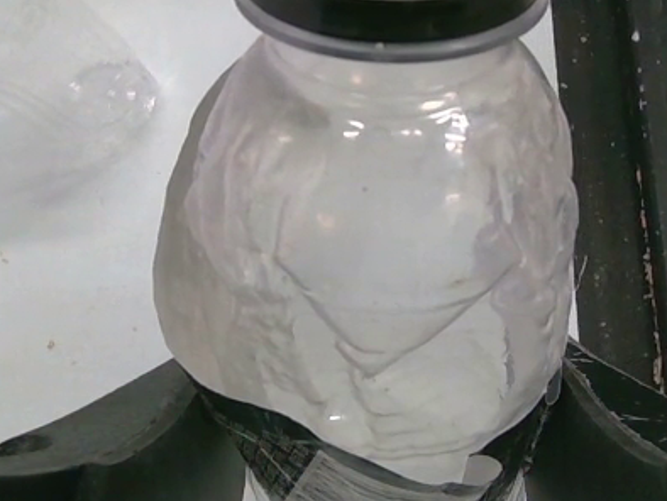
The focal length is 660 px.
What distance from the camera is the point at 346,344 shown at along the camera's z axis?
0.264 feet

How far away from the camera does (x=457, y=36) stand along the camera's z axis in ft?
0.213

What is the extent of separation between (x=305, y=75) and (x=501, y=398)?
4.9cm

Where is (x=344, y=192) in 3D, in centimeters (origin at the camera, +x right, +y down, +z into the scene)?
(0.1, -0.6, 7.3)

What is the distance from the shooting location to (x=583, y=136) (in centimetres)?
27.4

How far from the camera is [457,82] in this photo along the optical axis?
69 mm

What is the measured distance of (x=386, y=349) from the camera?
8.1 cm

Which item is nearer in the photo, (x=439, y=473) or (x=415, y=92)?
(x=415, y=92)

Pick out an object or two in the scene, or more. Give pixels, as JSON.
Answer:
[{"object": "clear bottle", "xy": [366, 290]}]

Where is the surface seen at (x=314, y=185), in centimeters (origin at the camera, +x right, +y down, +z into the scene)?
(-0.2, -0.7, 7.4)

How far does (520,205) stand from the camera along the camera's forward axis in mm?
77

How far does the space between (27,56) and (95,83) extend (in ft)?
0.140

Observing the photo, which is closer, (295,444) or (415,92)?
(415,92)

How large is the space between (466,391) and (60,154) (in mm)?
330

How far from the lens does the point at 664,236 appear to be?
249 millimetres

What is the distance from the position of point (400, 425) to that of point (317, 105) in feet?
0.140

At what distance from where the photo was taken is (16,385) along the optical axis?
0.336 metres
